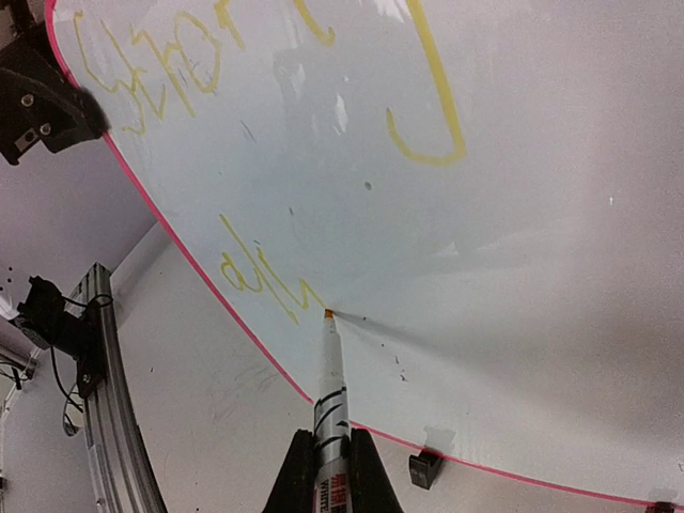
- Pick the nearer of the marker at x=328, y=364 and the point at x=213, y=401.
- Should be the marker at x=328, y=364.
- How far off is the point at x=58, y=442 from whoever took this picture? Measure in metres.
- I'd estimate 0.435 metres.
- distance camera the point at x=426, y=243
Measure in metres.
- I'd say 0.091 metres.
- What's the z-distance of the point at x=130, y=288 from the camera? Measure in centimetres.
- Approximately 57.1 centimetres.
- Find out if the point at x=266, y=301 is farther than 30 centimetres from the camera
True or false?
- false
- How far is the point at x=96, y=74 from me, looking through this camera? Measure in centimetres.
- 10.8 centimetres.
